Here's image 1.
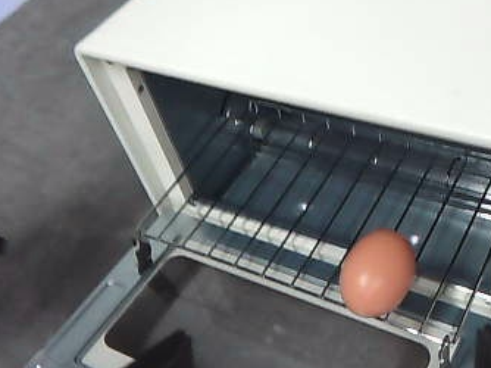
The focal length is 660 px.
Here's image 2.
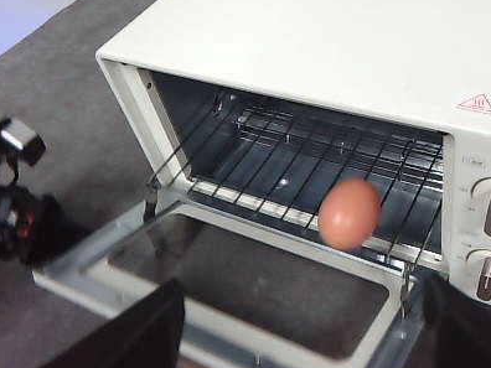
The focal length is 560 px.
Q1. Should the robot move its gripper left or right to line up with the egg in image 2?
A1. right

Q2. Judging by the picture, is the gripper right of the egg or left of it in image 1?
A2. left

